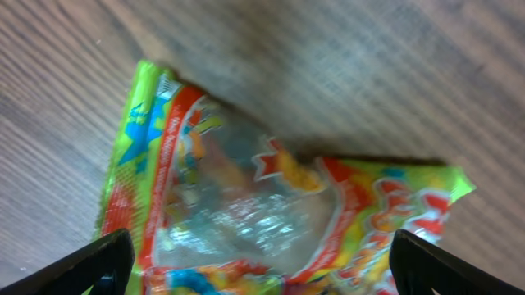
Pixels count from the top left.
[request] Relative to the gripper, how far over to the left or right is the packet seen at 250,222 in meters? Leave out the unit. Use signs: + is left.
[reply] 0.005
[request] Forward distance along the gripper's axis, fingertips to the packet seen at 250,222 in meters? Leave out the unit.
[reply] 0.030
